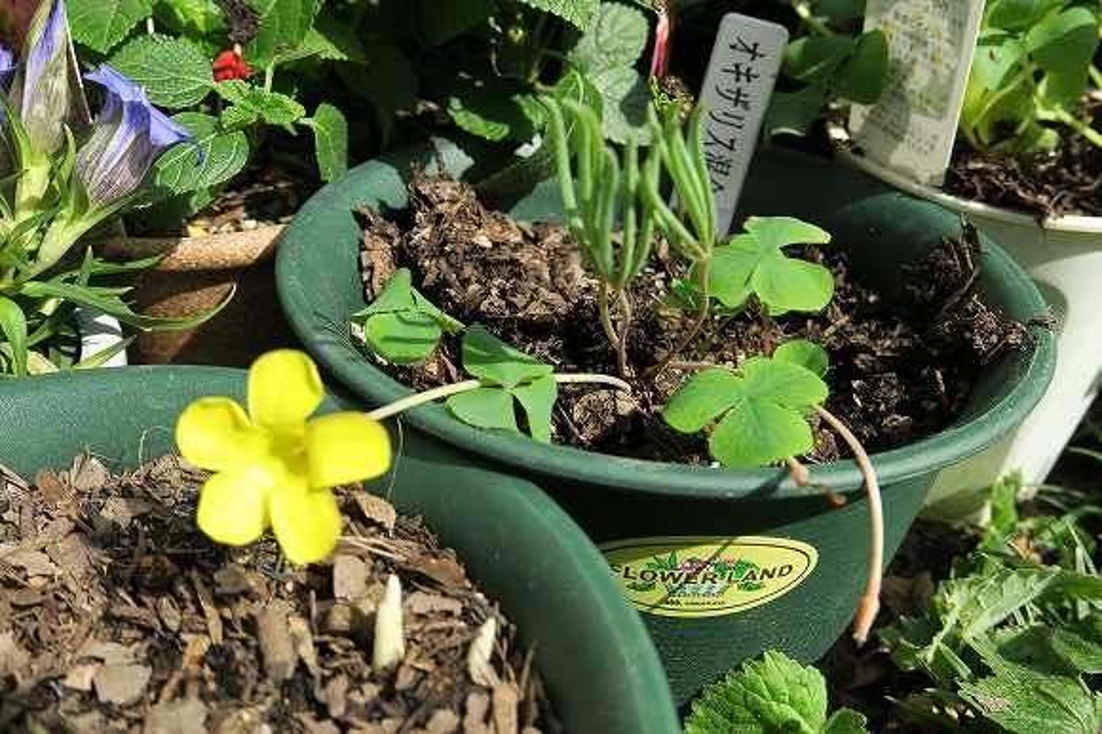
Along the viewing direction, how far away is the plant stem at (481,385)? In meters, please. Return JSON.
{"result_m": 0.432}
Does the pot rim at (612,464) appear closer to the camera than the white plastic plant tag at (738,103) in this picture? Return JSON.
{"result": true}
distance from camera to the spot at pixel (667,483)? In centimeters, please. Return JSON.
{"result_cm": 41.2}
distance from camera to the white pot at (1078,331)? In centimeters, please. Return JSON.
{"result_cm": 57.2}
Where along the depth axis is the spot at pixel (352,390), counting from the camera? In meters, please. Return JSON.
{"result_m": 0.433}
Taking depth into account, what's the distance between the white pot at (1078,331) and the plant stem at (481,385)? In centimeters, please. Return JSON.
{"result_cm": 21.6}
